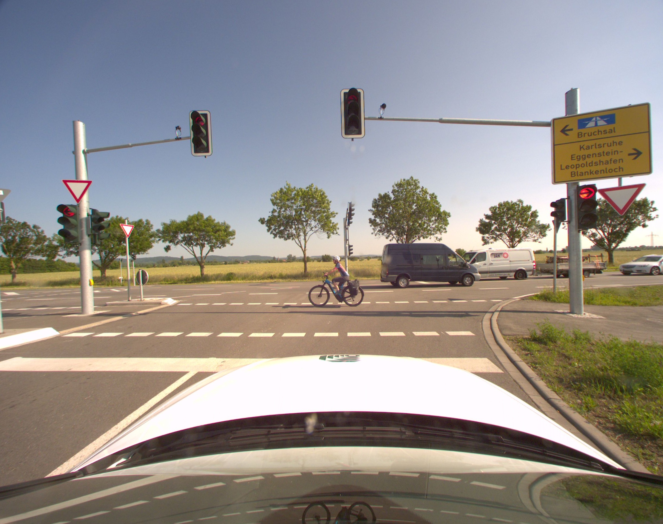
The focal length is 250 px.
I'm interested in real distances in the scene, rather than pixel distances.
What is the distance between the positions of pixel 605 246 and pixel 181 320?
5138cm

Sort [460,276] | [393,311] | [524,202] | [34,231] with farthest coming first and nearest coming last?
1. [34,231]
2. [524,202]
3. [460,276]
4. [393,311]

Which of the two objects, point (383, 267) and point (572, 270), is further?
point (572, 270)

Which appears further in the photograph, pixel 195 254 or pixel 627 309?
pixel 195 254

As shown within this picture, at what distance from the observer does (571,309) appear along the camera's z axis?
6.95m

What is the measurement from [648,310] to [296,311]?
10.4 metres

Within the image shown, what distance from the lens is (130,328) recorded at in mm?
5964

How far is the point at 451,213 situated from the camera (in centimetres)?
3246

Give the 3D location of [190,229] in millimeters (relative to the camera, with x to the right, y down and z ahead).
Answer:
(-18190, -3810, 30911)

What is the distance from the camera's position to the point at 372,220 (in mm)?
35633

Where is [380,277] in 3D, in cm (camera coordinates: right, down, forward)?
(253, 99, 1423)

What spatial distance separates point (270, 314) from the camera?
7.31 meters

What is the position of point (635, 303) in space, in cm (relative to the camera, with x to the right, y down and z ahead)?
(997, 142, 825)

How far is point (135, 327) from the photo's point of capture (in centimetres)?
603

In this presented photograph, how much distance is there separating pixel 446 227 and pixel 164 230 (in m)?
35.2

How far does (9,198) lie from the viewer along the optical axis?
17.7 ft

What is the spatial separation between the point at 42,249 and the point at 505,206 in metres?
65.5

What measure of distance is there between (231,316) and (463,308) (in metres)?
6.99

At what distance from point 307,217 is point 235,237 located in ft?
44.9

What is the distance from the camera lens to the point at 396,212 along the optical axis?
3252 cm

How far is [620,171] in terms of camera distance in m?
6.34

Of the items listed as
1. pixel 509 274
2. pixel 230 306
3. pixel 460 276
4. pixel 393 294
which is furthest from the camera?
pixel 509 274
